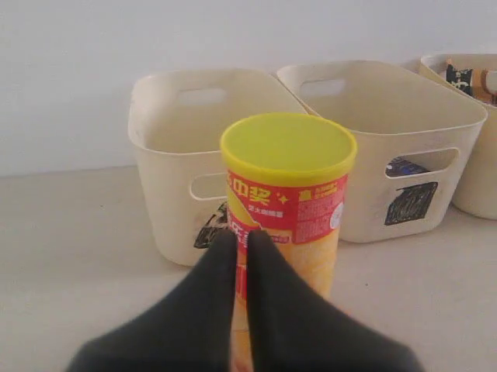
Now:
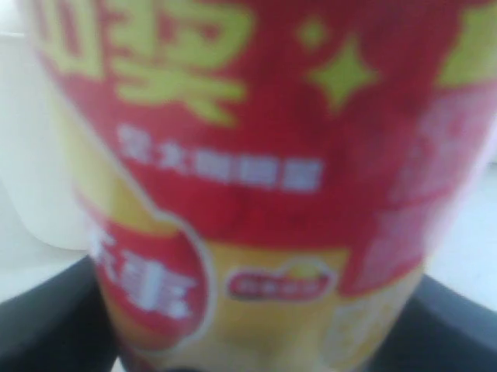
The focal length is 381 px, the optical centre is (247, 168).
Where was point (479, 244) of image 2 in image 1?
[463, 283]
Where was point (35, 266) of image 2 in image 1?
[166, 278]
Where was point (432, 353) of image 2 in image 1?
on the gripper
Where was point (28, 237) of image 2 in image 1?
[161, 261]
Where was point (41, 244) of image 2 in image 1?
[169, 265]
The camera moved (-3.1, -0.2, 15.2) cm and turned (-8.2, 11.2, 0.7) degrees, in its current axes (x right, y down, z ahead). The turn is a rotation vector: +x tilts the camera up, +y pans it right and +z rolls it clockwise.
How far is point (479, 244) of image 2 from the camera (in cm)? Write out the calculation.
Match in image 1: (463, 283)
Lens distortion: small
Without the rotation = (463, 283) rotated by (8.2, -11.2, -0.7) degrees = (369, 217)
Disparity in x = 369 - 479 = -110 px
Pixels from centre = 369 - 247 = 122 px
Depth = (focal length * move right - pixels from centre * move ahead) / disparity = (381 * (-3.1) - 122 * 15.2) / (-110) = (-1181.1 - 1854.4) / (-110) = -3035.5 / (-110) = 27.6 cm
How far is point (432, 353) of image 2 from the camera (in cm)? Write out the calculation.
Match in image 1: it moves with the camera, so can't triangulate
Depth: about 5.5 cm
